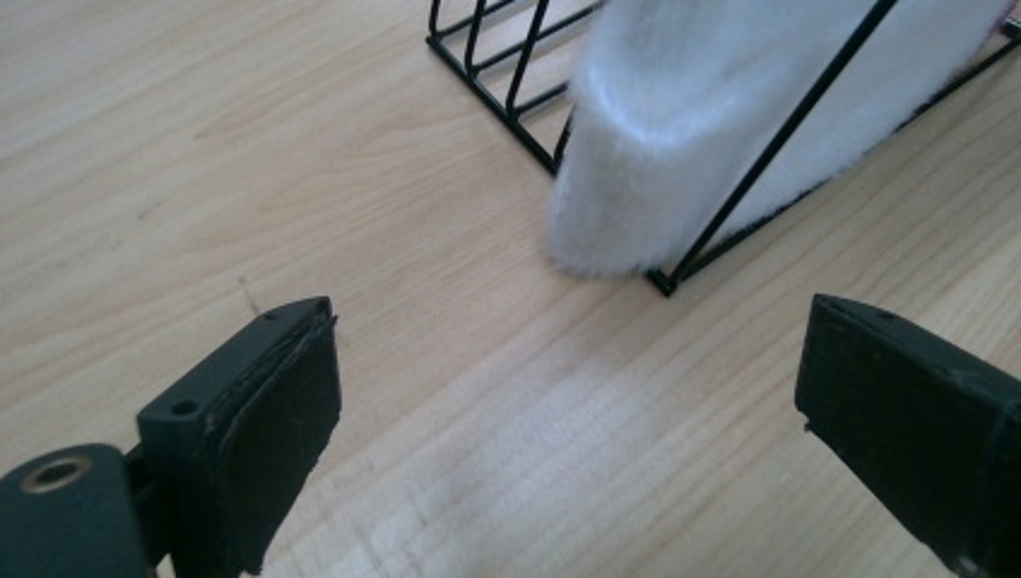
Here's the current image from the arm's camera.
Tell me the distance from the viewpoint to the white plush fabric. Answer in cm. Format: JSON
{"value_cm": 13.0}
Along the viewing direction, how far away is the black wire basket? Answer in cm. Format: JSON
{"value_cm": 23.2}
